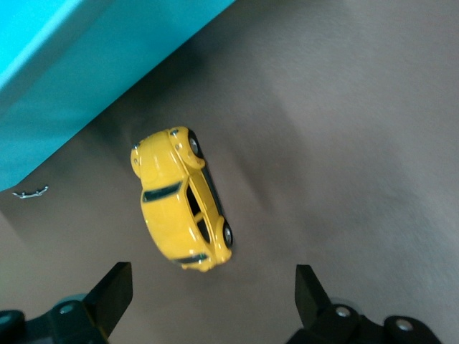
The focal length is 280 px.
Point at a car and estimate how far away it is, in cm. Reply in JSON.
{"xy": [190, 231], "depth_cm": 17.7}
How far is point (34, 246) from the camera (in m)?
0.269
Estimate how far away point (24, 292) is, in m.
0.290
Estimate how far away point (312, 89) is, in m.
0.171
